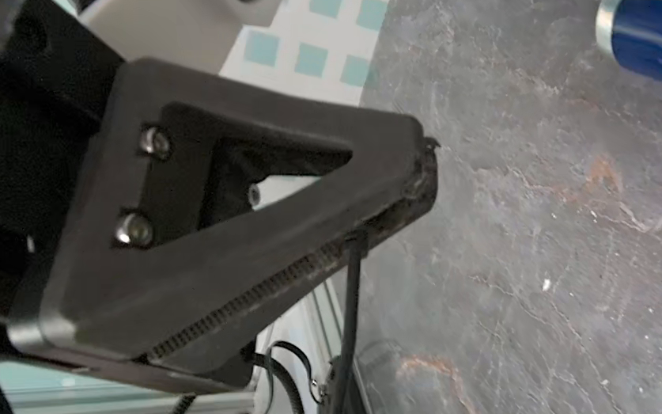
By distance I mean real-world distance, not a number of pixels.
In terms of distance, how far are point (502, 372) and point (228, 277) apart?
0.666 feet

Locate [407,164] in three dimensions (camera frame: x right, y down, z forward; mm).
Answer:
(17, -9, 110)

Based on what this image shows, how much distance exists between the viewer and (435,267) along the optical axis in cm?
34.9

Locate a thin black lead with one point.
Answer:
(351, 346)

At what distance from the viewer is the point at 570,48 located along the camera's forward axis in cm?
23.9

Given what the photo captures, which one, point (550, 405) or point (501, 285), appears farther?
point (501, 285)

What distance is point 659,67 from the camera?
0.161m

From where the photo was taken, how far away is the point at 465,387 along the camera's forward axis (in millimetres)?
302

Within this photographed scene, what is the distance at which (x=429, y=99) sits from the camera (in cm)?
37.6

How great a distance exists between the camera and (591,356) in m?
0.212

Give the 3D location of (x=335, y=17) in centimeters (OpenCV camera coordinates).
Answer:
(0.9, -18.1, 54.4)

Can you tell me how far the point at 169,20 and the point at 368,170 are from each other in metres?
0.086

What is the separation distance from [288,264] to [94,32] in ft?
0.259

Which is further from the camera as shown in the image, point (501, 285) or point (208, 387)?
point (501, 285)

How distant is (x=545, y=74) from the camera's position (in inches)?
10.07

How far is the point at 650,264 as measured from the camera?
18.7 cm

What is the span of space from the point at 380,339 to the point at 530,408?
0.598 feet

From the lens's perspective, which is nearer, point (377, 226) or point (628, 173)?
point (377, 226)
